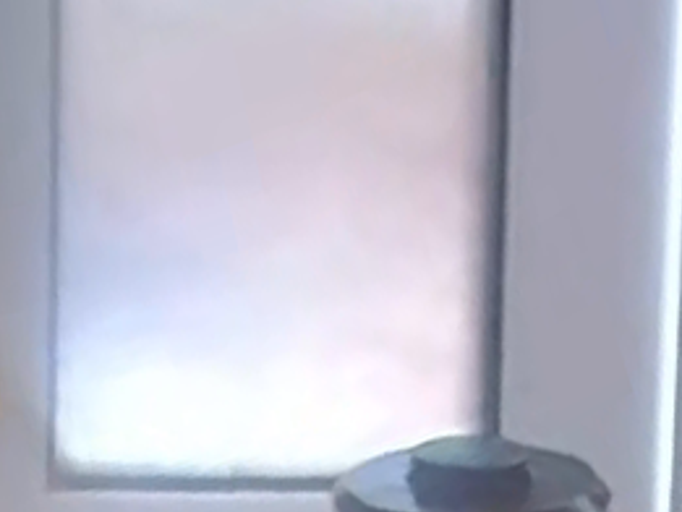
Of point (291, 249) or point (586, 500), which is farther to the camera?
point (291, 249)

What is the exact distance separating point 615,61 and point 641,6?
4.1 centimetres

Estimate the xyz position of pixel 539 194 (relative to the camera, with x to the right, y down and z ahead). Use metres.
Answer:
(0.132, -0.041, 1.166)

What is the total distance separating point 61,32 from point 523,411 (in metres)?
0.447

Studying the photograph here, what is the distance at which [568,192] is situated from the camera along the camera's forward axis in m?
1.180

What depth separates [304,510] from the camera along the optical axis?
4.224ft

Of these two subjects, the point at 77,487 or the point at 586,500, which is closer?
the point at 586,500

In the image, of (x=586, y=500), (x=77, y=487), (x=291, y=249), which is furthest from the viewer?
(x=291, y=249)

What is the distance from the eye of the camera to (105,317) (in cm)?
133.0

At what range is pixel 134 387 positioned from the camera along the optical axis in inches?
55.04

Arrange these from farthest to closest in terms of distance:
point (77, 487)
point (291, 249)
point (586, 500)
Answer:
point (291, 249) > point (77, 487) > point (586, 500)

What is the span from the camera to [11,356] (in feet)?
4.076

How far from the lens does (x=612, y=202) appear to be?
121.6 cm

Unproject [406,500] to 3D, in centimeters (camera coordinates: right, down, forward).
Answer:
(3.5, 13.1, 93.6)

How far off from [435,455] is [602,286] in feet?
1.054

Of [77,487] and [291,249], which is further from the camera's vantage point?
[291,249]

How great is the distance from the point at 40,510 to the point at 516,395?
0.367 meters

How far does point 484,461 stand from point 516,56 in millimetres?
274

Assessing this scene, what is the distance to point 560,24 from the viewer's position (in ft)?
3.620

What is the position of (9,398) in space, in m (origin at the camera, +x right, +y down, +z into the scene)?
(-0.242, 0.104, 1.262)

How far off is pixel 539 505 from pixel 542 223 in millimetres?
295

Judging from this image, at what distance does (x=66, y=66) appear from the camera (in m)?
1.072

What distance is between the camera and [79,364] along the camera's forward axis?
4.341 feet
